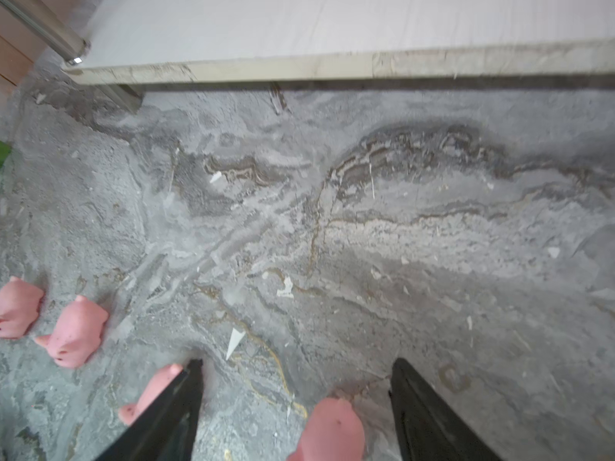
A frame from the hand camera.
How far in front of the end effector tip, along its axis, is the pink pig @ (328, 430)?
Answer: 1.0 cm
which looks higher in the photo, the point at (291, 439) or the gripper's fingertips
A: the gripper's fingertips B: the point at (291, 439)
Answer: A
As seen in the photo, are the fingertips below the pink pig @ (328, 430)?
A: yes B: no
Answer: B
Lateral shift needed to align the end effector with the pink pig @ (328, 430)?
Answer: 1.4 cm to the right
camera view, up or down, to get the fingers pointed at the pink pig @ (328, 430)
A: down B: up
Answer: A
